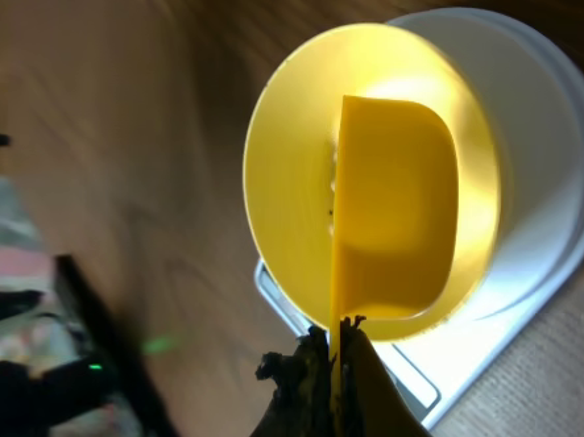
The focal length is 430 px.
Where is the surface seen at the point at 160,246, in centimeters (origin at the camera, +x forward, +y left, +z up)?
(44.3, 13.2, -2.8)

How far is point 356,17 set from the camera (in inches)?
9.61

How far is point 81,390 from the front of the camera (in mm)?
495

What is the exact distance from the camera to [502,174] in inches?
4.75

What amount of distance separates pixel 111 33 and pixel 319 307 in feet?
1.356

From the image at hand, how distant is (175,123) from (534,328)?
0.326m

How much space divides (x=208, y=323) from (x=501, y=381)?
26.0 centimetres

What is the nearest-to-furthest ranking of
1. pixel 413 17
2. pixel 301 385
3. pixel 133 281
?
pixel 301 385
pixel 413 17
pixel 133 281

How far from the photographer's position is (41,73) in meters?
0.623

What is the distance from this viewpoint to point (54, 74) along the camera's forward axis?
587 millimetres

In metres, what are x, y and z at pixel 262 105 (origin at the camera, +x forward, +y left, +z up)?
(0.187, 0.012, 0.049)

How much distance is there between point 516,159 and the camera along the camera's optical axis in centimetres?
15.6

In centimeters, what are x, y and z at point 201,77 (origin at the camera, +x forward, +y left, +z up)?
(35.8, 7.5, 11.8)

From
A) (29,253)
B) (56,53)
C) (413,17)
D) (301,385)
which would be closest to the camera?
(301,385)

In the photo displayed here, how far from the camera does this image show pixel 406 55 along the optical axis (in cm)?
14.3

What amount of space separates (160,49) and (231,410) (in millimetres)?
335

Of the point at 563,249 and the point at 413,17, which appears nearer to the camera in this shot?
the point at 563,249

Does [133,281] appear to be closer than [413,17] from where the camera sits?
No

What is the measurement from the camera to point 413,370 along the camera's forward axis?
224mm

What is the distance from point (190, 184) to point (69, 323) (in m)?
0.330

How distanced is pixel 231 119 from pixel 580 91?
0.798 ft

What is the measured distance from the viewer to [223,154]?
350 mm

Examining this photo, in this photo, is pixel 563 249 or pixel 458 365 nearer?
pixel 563 249
